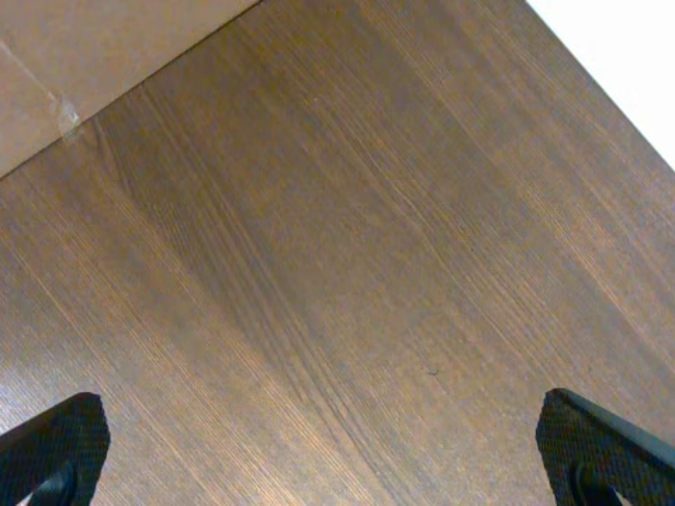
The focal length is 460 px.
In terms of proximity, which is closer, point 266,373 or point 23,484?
point 23,484

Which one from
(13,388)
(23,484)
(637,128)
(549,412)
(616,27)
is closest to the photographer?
(23,484)

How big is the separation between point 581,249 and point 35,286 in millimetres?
480

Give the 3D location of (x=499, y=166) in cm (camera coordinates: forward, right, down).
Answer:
(43.7, 15.4, -8.2)

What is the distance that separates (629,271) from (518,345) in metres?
0.14

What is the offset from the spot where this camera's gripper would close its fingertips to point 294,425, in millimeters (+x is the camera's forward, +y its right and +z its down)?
(276, -32, 107)

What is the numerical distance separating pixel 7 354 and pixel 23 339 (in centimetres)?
1.6

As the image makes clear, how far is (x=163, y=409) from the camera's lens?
1.172 feet

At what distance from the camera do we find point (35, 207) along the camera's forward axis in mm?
363

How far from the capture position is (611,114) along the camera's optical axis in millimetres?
465

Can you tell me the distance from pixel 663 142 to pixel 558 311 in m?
0.21

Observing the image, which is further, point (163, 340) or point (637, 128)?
point (637, 128)

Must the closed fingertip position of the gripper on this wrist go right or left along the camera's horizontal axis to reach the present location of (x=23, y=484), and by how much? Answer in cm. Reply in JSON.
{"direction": "left", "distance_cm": 4.6}

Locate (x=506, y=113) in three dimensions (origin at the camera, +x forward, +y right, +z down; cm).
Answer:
(44.7, 16.5, -13.6)

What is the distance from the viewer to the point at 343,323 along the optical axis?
0.39 m

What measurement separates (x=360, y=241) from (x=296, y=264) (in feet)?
0.20

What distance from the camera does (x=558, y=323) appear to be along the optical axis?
42.2 centimetres

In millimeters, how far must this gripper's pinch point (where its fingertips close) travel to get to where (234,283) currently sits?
297

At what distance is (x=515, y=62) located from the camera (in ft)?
1.50

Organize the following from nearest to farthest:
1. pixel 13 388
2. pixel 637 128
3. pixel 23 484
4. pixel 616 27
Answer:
1. pixel 23 484
2. pixel 13 388
3. pixel 616 27
4. pixel 637 128

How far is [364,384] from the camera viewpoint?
38.5 centimetres

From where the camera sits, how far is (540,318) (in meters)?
0.42

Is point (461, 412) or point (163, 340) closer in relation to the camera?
point (163, 340)

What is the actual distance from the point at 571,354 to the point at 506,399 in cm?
7.6

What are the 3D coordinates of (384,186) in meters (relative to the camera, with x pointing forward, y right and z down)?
(0.414, 0.042, -0.060)

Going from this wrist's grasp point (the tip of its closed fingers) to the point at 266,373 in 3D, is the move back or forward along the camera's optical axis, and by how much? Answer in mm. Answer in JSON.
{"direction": "forward", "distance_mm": 279}

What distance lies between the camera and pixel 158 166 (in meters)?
0.38
